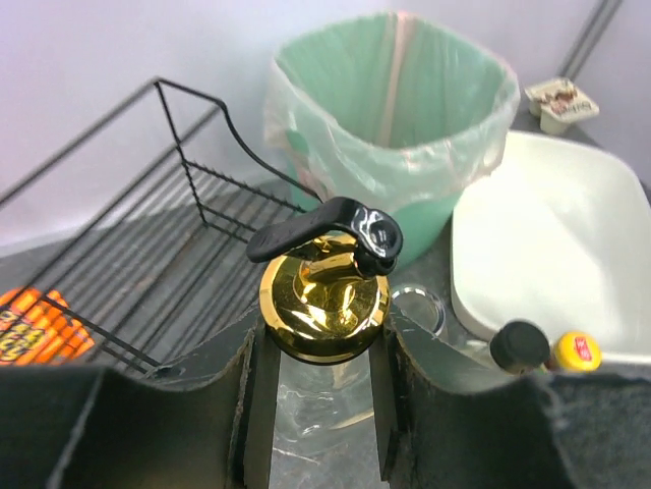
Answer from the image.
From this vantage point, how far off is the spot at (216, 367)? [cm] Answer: 7.8cm
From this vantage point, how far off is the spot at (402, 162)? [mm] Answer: 327mm
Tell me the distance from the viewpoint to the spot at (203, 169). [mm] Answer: 481mm
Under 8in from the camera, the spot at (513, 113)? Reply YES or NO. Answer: NO
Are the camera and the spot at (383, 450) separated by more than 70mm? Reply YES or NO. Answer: YES
